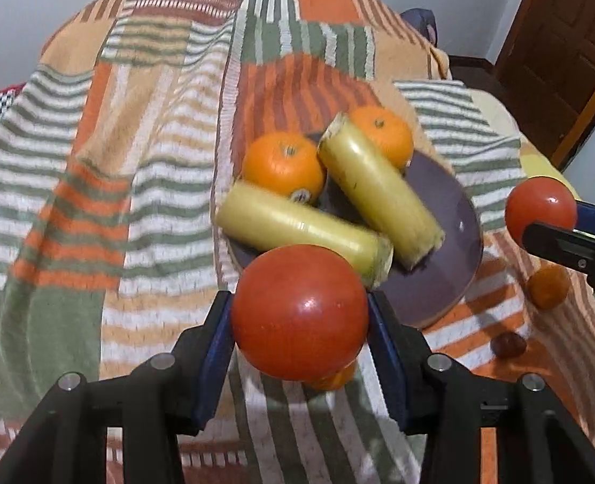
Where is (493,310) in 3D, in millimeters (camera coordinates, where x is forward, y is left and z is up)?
(211, -145, -54)

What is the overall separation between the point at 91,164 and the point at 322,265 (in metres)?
0.243

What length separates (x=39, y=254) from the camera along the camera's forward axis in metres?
0.185

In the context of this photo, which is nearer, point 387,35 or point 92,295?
point 92,295

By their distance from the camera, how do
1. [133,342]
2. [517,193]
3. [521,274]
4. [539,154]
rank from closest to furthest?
[517,193] → [133,342] → [521,274] → [539,154]

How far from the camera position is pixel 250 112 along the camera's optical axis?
29.4 cm

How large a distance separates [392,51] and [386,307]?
1.562 feet

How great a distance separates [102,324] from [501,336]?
0.866ft

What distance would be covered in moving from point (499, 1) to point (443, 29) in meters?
0.501

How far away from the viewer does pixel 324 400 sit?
174 mm

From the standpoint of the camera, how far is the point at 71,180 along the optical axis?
221 mm

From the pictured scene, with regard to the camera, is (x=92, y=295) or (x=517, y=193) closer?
(x=517, y=193)

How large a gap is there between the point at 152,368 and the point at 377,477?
141 millimetres

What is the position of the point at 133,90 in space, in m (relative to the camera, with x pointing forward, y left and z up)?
(0.303, 0.184, 0.164)

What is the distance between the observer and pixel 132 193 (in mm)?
246

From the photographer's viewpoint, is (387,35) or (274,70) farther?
(387,35)

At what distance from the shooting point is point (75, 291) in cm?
18.8

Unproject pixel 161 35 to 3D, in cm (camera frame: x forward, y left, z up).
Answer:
(35.8, 19.0, 27.8)

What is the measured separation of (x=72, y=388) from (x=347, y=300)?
0.083 m

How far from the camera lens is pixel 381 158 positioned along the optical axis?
0.209 metres

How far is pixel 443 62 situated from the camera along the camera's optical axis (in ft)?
1.629

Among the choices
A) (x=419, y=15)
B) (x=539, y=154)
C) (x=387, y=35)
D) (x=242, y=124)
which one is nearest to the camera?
(x=242, y=124)

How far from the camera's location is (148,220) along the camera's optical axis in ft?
0.757
